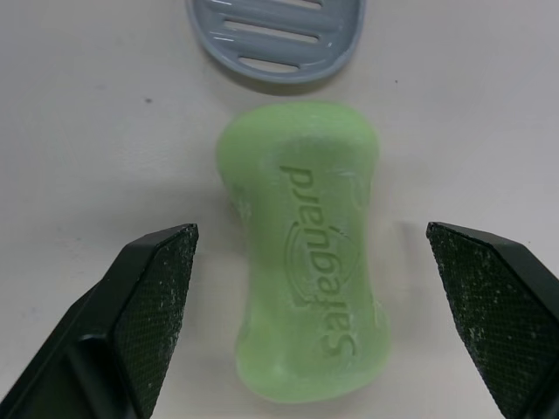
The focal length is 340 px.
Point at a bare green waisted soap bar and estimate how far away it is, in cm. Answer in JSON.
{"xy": [306, 263], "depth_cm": 8.8}
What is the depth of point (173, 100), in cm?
10.5
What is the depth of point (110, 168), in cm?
10.2
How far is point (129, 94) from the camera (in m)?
0.102
